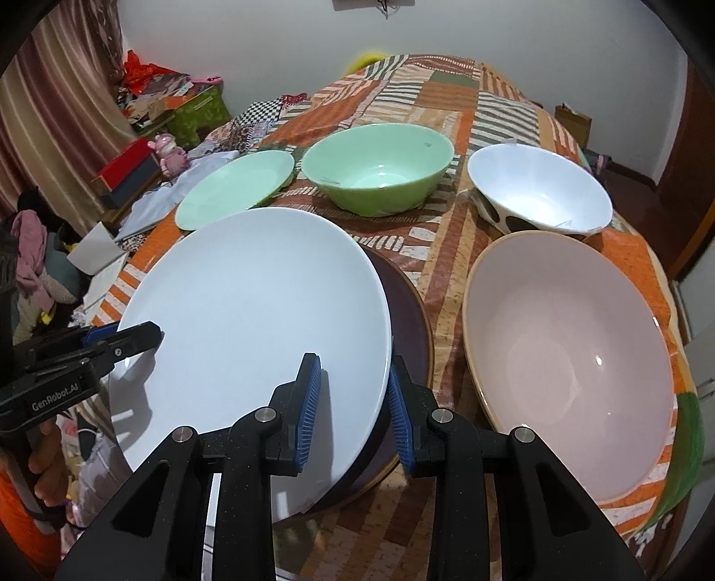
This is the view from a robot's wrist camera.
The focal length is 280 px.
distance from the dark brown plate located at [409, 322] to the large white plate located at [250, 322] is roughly 9.0 cm
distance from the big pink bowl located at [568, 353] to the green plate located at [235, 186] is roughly 42.4 cm
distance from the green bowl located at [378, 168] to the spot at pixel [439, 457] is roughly 28.9 cm
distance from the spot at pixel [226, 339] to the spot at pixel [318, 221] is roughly 8.7 cm
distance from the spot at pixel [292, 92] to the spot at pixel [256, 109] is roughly 67.2 cm
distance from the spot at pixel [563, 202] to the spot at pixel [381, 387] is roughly 26.3 cm
